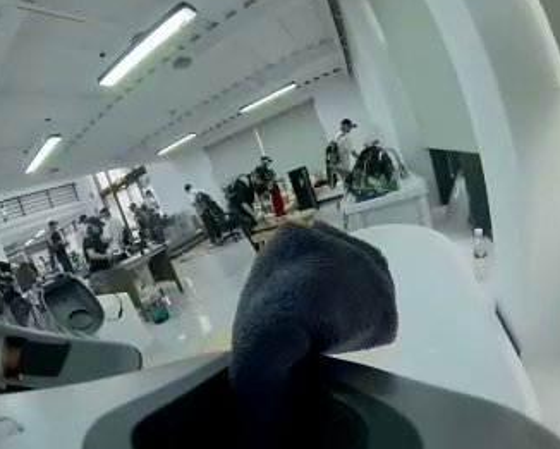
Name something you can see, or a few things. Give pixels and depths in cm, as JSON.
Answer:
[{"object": "dark cloth", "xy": [299, 305], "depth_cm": 8.0}]

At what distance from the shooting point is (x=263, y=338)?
0.076m

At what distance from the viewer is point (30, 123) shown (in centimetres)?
229.9

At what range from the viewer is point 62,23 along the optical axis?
131.8 cm

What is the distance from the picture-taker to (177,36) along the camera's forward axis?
2.265 metres

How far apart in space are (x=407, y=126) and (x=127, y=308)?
9.766ft

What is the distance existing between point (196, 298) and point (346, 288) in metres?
3.370

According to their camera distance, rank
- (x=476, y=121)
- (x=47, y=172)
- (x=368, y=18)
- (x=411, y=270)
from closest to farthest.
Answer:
(x=476, y=121)
(x=411, y=270)
(x=368, y=18)
(x=47, y=172)

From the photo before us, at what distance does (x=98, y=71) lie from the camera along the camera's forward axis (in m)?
2.179

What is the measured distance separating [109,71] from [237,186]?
211.1 cm

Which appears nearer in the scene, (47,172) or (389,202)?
(389,202)

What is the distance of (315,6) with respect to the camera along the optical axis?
2.526m

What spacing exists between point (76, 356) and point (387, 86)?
2.413m

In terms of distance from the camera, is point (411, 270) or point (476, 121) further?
point (411, 270)

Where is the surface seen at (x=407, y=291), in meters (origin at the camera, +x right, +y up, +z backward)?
(0.636, -0.331, -1.208)

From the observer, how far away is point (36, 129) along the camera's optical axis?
8.316 ft

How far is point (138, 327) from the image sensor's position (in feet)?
7.334

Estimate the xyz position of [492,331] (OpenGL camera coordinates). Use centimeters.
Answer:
(63.2, -31.4, -62.8)
